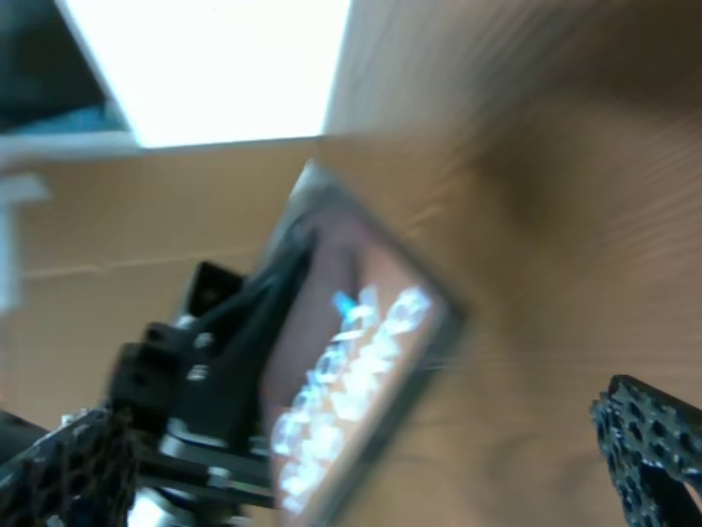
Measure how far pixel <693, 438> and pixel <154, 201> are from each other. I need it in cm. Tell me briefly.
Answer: Roughly 90.8 cm in a straight line.
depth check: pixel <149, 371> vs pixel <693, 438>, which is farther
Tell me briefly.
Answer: That would be pixel <149, 371>.
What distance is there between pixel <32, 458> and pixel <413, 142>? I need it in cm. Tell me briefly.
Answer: I'd say 43.5 cm.
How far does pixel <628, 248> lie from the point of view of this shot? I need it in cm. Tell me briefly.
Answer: About 21.6 cm.
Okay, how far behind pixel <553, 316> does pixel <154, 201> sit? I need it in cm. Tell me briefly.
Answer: Depth difference is 59.2 cm.
